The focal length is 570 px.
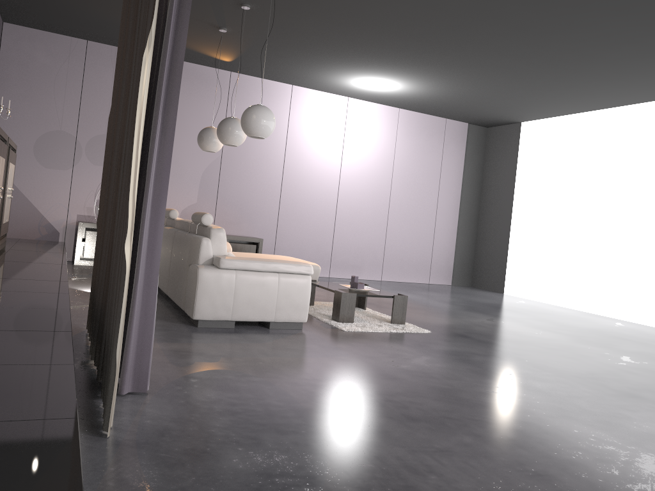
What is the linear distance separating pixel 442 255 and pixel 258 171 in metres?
3.78

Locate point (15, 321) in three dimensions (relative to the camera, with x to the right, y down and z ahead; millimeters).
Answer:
(-1358, 455, 2467)

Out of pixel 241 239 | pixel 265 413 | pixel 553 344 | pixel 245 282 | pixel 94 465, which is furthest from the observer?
pixel 241 239

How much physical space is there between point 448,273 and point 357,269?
1.89 m

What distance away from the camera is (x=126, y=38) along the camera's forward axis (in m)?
3.32

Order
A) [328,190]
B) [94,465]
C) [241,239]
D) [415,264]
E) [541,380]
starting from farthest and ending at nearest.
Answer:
1. [415,264]
2. [328,190]
3. [241,239]
4. [541,380]
5. [94,465]

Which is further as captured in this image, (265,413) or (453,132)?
(453,132)

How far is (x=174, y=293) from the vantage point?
4854 mm

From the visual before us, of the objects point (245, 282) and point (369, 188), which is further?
point (369, 188)

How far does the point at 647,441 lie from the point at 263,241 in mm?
6659

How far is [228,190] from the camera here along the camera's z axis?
8.56 meters

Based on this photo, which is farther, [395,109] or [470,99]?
[395,109]

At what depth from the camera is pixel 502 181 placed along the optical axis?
10.1 m

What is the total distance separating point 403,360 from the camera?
3872mm

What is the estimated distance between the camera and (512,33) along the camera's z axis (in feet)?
18.9

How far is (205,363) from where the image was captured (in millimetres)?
3249

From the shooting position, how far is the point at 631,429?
2.86 meters

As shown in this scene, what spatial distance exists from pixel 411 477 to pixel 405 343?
97.0 inches

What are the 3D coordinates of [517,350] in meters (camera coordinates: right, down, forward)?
(1.56, 1.10, 4.67)

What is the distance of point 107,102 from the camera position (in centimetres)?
780

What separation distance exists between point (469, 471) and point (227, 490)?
92 cm

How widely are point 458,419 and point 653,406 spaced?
4.76 feet

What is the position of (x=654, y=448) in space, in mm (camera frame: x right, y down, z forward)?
(1511, 1067, 2617)
